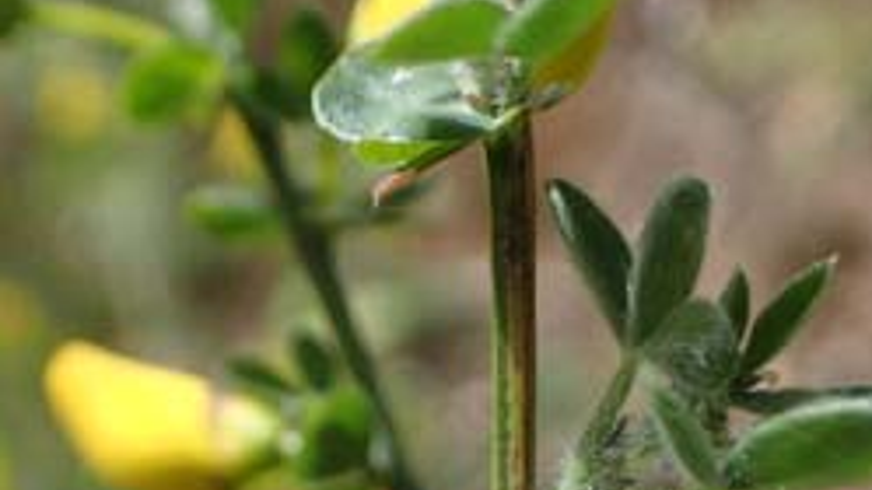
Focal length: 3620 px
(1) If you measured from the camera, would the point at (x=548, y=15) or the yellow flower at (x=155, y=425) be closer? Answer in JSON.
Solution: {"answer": "point at (x=548, y=15)"}
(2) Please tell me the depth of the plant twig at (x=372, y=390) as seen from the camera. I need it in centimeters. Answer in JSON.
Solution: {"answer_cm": 20.8}
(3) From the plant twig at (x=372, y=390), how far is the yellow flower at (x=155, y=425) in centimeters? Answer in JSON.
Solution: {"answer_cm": 1.7}
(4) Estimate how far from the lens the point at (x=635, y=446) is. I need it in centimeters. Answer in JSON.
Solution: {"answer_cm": 16.0}
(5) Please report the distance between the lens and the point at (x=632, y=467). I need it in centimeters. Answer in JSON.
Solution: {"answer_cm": 16.0}
